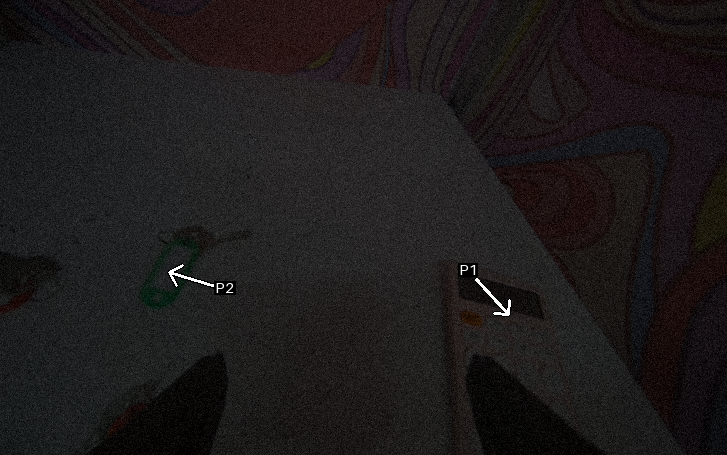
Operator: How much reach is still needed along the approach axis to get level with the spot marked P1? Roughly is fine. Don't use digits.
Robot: Eighty-nine millimetres
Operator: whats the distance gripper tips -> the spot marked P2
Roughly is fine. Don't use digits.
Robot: One hundred fifty-two millimetres
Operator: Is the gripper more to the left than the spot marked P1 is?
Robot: Yes
